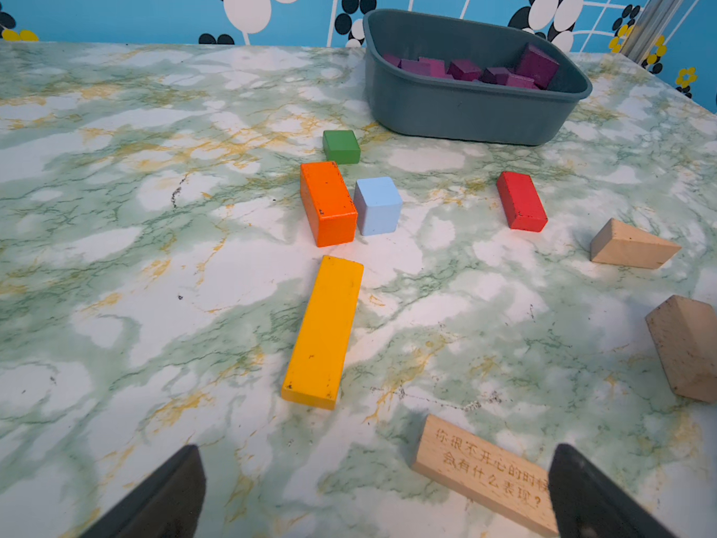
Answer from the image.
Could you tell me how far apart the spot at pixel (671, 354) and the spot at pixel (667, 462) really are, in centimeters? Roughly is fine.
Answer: 7 cm.
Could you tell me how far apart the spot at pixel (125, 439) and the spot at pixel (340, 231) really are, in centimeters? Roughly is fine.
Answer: 17 cm.
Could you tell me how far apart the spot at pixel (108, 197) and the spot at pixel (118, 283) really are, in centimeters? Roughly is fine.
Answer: 8 cm.
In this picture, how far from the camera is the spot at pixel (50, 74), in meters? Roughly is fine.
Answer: 0.35 m.
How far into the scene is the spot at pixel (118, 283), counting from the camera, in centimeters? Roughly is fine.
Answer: 23 cm.
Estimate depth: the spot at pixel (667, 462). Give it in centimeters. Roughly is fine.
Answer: 21 cm.
